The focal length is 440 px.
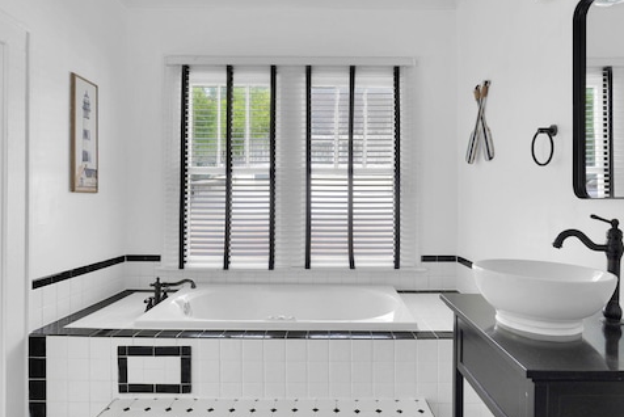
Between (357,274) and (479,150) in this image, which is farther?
(357,274)

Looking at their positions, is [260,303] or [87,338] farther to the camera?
[260,303]

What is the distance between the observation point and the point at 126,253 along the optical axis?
330 cm

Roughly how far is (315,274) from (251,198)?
2.40 ft

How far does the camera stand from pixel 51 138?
2453 mm

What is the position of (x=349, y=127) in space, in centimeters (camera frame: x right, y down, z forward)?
(28, -59, 318)

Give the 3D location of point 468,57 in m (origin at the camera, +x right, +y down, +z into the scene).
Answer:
(1.07, -1.04, 2.92)

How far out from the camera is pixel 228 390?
2.19 metres

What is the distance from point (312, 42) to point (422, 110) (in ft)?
3.12

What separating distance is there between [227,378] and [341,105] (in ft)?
6.52

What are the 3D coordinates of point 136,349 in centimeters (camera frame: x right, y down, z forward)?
(-86, 69, 221)

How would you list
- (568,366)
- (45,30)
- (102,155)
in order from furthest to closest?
(102,155) > (45,30) > (568,366)

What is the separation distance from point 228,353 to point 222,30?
2275 millimetres

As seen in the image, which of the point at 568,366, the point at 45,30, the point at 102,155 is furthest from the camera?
the point at 102,155

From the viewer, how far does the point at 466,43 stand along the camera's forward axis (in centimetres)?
296

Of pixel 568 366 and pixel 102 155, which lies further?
pixel 102 155

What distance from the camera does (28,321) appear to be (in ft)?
7.46

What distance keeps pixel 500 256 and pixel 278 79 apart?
76.6 inches

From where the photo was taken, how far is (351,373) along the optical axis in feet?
7.11

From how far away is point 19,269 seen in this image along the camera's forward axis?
7.25 feet

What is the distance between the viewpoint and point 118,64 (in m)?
3.18

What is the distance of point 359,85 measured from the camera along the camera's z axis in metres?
3.18

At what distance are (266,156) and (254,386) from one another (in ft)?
5.35
